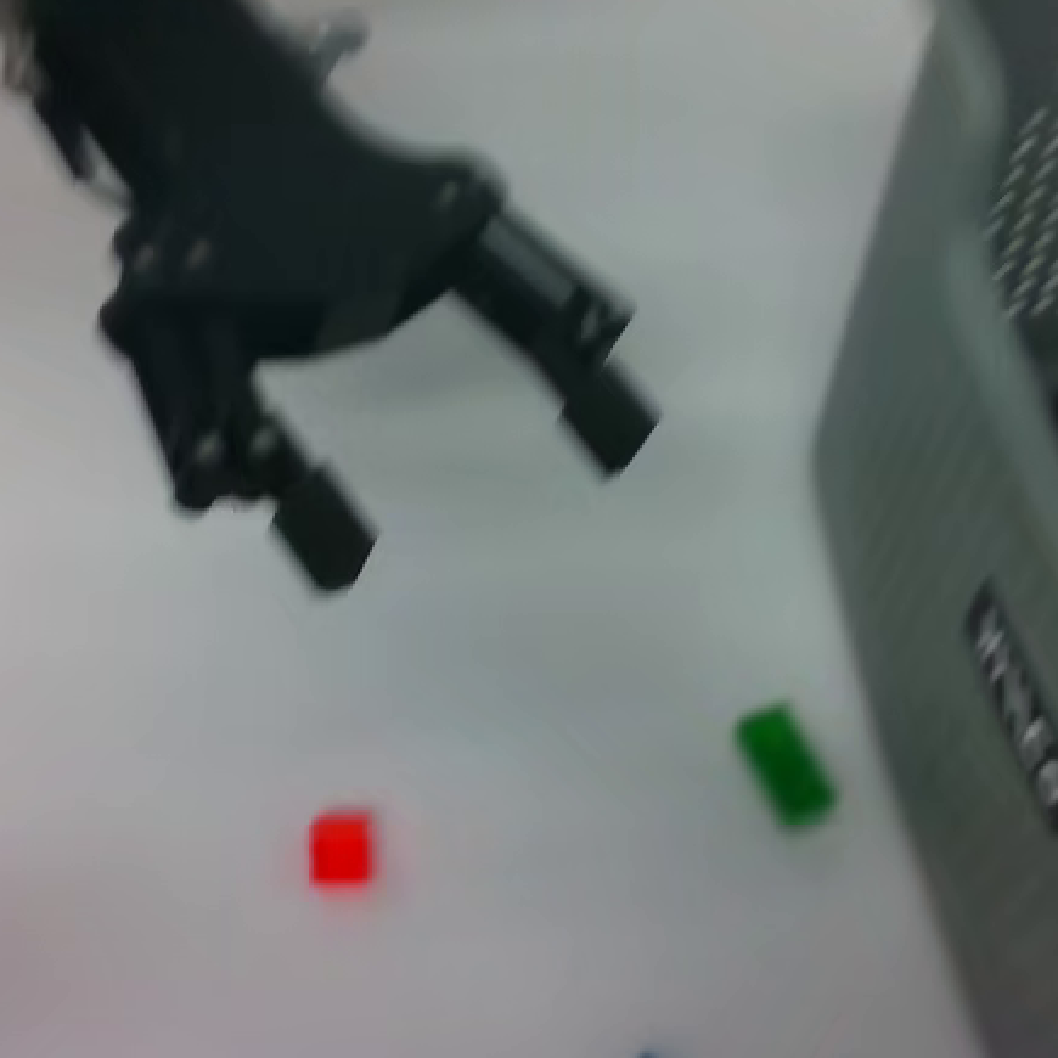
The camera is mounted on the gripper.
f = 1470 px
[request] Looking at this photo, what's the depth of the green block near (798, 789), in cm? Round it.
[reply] Maybe 40 cm.
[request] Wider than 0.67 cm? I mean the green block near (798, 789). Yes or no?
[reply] Yes
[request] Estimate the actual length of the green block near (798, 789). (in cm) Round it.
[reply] close to 3 cm
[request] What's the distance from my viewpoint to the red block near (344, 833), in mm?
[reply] Approximately 386 mm.
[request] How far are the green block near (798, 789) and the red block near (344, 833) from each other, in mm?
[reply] My estimate is 122 mm.
